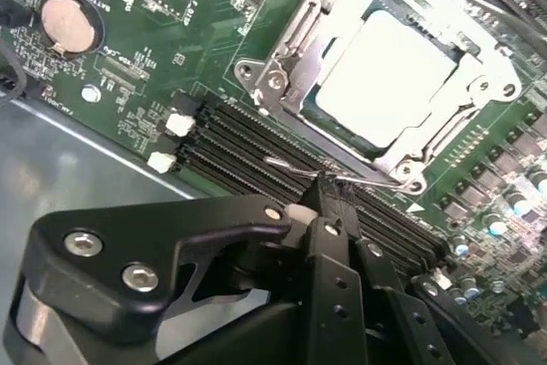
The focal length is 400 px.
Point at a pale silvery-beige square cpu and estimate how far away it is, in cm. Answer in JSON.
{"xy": [388, 77], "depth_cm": 15.5}
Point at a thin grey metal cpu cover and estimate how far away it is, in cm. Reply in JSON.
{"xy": [482, 85], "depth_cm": 15.8}
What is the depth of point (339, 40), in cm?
14.9
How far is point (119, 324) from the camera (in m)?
0.065
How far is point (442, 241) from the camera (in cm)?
20.5
